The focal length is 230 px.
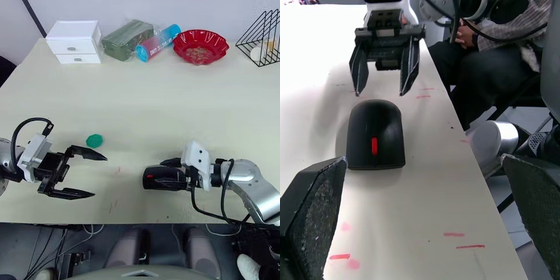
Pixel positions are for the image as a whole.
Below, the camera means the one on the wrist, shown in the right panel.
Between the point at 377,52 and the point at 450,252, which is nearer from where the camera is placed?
the point at 450,252

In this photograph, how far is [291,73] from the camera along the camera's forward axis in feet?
1.186

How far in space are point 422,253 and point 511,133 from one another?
1.100 feet

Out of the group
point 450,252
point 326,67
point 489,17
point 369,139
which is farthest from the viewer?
point 326,67

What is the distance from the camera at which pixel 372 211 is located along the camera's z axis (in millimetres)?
194

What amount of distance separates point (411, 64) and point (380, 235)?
160mm

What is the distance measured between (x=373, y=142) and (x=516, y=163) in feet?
0.496

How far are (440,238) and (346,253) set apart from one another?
7.4cm

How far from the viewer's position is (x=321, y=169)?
0.242ft

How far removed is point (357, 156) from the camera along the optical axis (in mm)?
214

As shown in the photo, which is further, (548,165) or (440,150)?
(440,150)

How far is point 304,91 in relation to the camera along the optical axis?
324 mm

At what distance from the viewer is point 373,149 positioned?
0.709 ft

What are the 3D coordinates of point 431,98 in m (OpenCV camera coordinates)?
(0.016, -0.058, 0.326)

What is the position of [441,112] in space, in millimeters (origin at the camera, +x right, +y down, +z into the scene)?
(28, -36, 304)

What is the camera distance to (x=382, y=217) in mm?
191

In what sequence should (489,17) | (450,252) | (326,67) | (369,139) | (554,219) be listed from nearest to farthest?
1. (554,219)
2. (450,252)
3. (369,139)
4. (489,17)
5. (326,67)

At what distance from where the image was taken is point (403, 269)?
0.538 ft

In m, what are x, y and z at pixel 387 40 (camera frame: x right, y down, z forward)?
(-0.036, -0.110, 0.251)

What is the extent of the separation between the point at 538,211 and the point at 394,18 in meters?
0.231

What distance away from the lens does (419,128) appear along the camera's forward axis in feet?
0.913

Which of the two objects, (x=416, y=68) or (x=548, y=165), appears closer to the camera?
(x=548, y=165)

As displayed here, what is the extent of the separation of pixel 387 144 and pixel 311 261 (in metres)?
0.166
